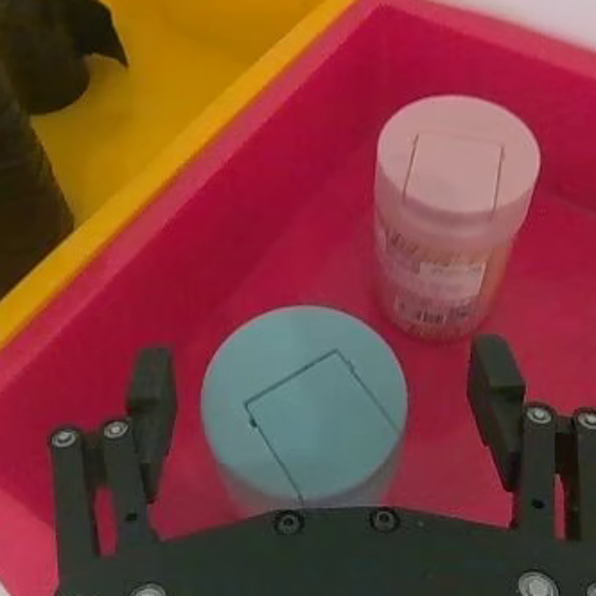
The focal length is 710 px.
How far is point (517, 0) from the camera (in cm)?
28.4
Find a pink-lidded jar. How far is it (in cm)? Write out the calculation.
Pixel: (453, 214)
Edges: (376, 216), (525, 216)
Apparent span = 525 - 376 = 149 px
Actual span ~ 4.6 cm
Distance = focal length * actual span / apparent span = 710 * 4.6 / 149 = 21.9 cm
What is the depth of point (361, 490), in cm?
15.7
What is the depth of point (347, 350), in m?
0.17
